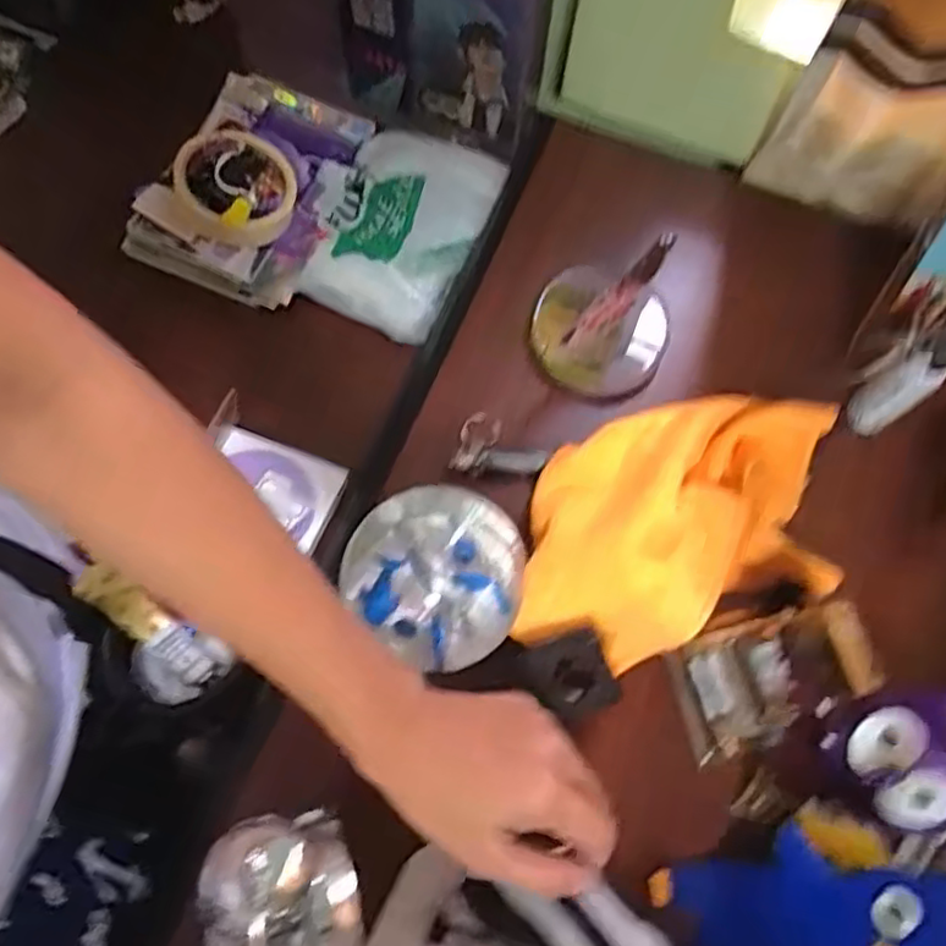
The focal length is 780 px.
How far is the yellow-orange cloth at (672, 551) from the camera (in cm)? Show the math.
Opposite edges: (512, 636), (837, 410)
Physical size ≈ 24.3 cm
Size in pixels = √((837 - 512)² + (636 - 410)²) = 396 px
Distance from the camera = focal length · physical size / size in pixels = 780 · 24.3 / 396 = 47.9 cm
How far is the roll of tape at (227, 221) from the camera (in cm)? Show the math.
Opposite edges: (172, 187), (298, 188)
Physical size ≈ 9.9 cm
Size in pixels = √((298 - 172)² + (188 - 187)²) = 126 px
Distance from the camera = focal length · physical size / size in pixels = 780 · 9.9 / 126 = 61.3 cm
